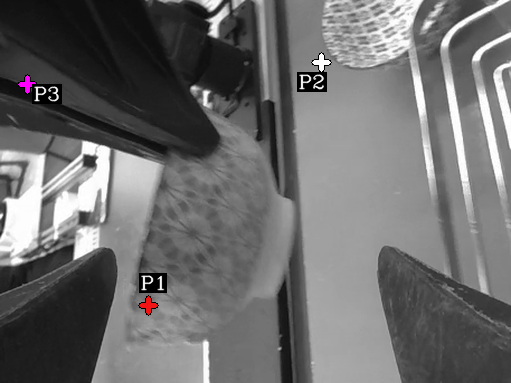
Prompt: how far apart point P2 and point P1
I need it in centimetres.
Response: 36.7

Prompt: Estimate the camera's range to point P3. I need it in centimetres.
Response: 12.9

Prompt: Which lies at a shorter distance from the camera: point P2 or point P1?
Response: point P1

